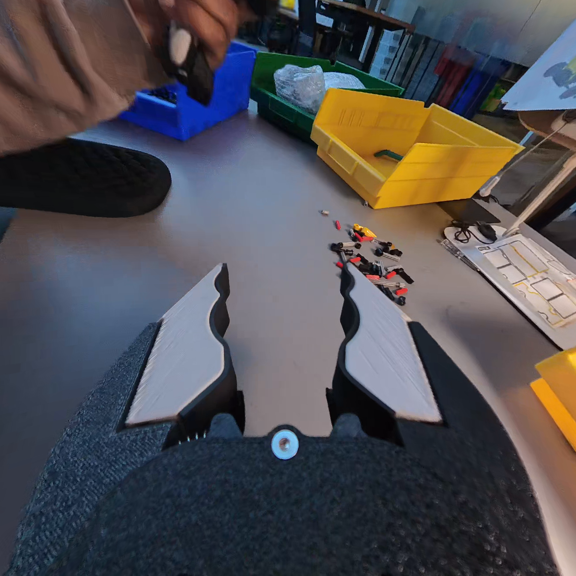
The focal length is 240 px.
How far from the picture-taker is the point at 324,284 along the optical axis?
255 millimetres

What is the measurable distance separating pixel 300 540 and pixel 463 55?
5.61 m

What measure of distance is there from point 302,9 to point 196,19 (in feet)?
12.20

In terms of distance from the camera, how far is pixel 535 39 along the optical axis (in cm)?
283.0

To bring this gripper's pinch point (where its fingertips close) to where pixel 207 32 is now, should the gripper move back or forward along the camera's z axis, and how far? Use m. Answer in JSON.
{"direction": "forward", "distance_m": 0.043}

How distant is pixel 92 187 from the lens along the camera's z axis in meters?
0.25

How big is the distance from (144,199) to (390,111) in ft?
1.61

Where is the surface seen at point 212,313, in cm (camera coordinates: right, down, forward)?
(-2.9, 1.0, 9.4)

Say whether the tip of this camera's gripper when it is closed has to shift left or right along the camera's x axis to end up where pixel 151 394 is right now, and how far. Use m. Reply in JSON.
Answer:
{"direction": "left", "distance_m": 0.037}

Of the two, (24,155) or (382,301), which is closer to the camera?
(382,301)

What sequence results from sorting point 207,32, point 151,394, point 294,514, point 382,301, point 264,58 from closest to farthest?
point 294,514 → point 151,394 → point 382,301 → point 207,32 → point 264,58

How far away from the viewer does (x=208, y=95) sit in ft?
0.76

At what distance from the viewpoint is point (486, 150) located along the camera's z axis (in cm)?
36.4

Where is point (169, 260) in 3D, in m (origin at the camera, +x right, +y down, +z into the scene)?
(-0.114, -0.027, 0.233)

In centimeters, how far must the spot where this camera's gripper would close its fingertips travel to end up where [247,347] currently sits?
8.1

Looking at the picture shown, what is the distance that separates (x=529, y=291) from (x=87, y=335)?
468 mm

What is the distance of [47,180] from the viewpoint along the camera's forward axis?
242 mm

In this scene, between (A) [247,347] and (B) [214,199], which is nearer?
(A) [247,347]

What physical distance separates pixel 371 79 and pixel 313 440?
805 millimetres

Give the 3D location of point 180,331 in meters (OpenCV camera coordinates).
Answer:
(-0.038, 0.016, 0.085)

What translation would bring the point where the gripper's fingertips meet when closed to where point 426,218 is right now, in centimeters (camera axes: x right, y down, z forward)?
(22.8, -10.0, 24.5)

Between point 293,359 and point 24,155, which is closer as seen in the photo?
point 293,359

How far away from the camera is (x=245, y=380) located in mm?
177

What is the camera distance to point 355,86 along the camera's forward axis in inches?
21.57

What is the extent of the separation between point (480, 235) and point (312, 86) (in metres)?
0.39

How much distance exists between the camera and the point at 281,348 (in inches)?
7.81

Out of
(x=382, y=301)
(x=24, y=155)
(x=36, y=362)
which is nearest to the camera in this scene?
(x=382, y=301)
